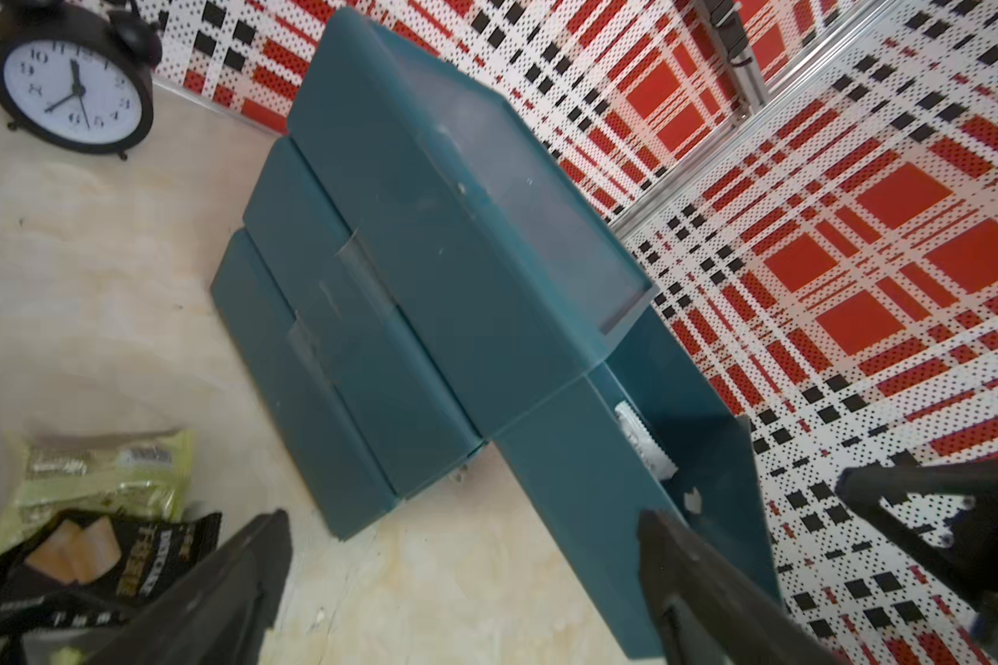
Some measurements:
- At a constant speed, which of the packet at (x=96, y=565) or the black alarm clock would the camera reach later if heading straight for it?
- The black alarm clock
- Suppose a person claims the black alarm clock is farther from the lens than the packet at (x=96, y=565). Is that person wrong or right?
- Right
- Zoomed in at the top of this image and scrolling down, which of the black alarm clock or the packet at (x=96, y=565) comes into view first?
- The black alarm clock
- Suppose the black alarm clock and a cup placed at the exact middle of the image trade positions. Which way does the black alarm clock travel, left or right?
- Right
